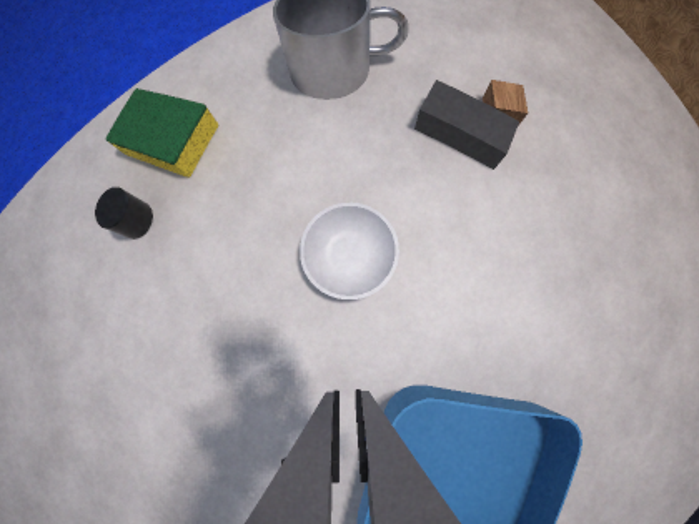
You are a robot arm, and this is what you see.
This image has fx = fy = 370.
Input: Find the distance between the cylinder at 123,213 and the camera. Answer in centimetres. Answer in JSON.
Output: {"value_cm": 28.1}
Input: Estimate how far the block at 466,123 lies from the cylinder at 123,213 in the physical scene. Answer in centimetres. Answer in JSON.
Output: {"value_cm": 30.6}
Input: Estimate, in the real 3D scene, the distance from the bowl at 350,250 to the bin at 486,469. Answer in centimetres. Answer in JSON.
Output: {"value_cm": 23.1}
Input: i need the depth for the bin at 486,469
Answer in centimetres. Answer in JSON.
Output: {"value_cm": 27.9}
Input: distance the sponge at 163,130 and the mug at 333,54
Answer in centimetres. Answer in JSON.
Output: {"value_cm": 16.7}
